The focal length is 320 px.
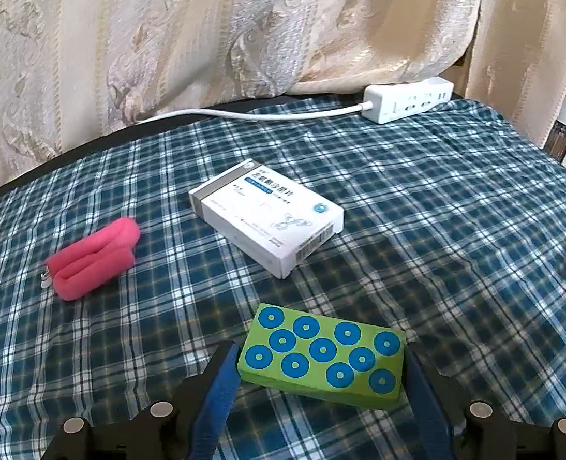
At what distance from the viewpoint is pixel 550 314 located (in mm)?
165

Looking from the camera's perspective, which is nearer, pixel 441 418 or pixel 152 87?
pixel 441 418

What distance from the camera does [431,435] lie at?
0.069m

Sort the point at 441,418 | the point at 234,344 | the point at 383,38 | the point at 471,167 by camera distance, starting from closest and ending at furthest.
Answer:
the point at 441,418 → the point at 234,344 → the point at 471,167 → the point at 383,38

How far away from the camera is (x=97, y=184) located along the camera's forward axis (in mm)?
292

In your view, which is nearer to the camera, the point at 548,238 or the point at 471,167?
the point at 548,238

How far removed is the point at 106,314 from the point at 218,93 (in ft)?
1.033

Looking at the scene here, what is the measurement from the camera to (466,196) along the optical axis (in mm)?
261

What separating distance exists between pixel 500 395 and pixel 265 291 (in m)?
0.156

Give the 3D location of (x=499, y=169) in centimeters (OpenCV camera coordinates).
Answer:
(24.5, -7.7, 30.1)

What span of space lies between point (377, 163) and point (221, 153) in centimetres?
15.6

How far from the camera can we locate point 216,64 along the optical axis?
0.346 metres

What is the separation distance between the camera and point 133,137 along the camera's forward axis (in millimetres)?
365

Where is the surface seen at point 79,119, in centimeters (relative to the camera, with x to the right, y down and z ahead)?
(-27.0, -15.0, 33.9)

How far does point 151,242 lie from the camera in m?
0.228

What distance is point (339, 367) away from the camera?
0.104 meters

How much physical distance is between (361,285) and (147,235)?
0.164 meters

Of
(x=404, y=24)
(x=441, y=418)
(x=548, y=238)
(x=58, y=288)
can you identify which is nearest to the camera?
(x=441, y=418)

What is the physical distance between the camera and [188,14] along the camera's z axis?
292mm

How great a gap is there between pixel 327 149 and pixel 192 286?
198mm

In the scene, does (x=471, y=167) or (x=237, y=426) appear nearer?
(x=237, y=426)

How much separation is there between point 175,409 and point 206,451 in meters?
0.015

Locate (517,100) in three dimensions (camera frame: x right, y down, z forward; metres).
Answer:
(0.434, -0.265, 0.453)
